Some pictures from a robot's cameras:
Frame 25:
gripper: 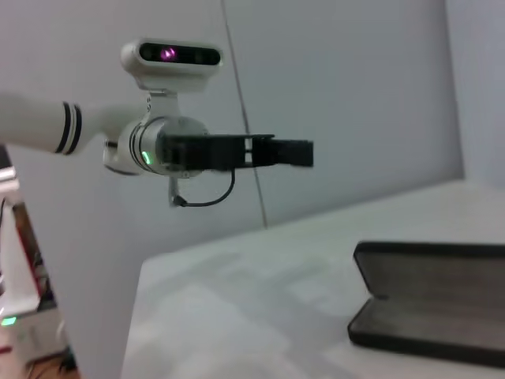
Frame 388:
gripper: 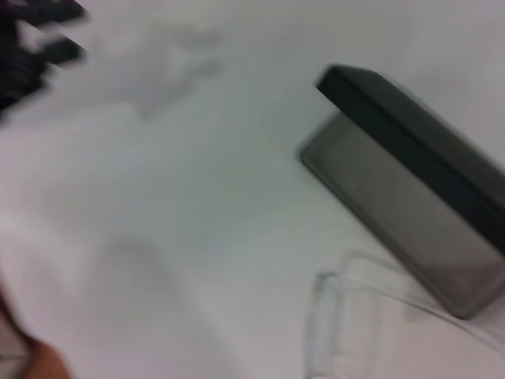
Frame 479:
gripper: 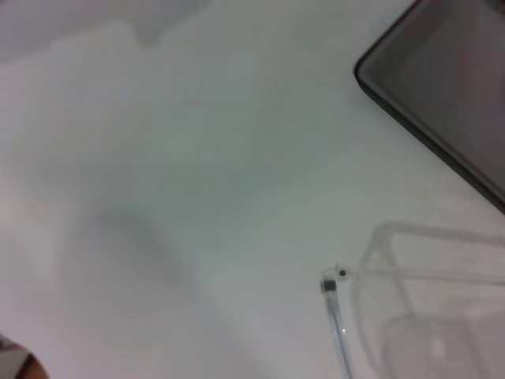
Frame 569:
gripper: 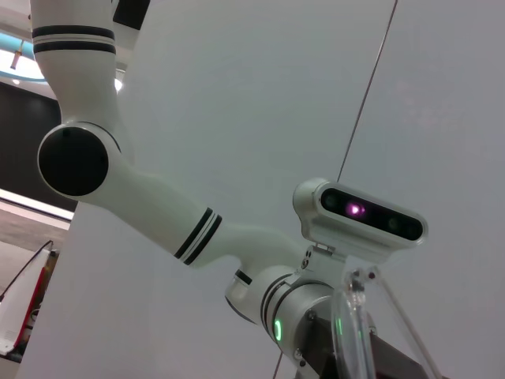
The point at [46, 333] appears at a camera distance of 739 millimeters.
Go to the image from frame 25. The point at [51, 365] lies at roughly 2340 millimeters from the camera.
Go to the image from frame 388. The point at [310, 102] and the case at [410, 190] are 102 millimeters apart.
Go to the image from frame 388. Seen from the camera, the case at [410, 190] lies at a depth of 322 millimeters.
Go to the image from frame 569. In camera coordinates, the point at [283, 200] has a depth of 752 millimeters.
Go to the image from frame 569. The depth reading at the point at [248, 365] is 723 millimeters.
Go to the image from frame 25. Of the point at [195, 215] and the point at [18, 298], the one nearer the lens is the point at [195, 215].
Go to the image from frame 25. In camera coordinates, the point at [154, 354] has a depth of 467 millimeters.
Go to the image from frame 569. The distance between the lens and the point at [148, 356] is 729 millimeters.
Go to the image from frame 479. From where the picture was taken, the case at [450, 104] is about 222 millimeters away.
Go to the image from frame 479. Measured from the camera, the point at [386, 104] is 231 millimeters away.
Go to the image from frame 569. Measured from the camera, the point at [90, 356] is 732 millimeters away.
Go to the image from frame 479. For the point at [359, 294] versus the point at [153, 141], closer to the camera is the point at [359, 294].
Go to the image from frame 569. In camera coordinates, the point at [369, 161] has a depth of 752 millimeters.
